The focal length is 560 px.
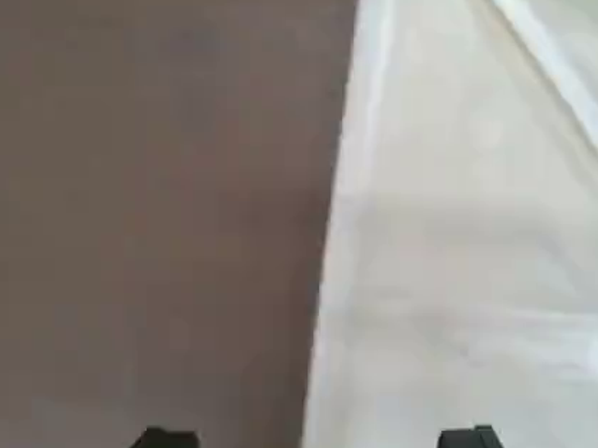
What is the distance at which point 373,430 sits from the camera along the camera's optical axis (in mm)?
541

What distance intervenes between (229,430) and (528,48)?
454mm

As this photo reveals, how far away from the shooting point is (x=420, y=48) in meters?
0.467

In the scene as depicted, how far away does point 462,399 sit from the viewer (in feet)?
1.716

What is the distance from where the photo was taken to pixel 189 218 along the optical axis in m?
0.523

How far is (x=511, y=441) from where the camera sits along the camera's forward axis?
0.527 metres

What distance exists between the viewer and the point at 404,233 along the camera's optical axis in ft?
1.636

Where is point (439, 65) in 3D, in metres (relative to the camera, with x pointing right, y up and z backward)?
(0.118, 0.134, -0.468)

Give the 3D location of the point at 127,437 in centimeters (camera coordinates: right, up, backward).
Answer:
(-17.6, -22.0, -57.7)

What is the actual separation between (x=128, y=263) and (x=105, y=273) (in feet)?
0.083

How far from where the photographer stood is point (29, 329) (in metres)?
0.567

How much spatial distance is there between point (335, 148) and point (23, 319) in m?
0.348

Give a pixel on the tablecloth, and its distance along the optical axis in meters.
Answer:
[541,287], 0.493 meters

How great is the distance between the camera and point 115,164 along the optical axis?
20.55 inches

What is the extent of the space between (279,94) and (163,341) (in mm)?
261
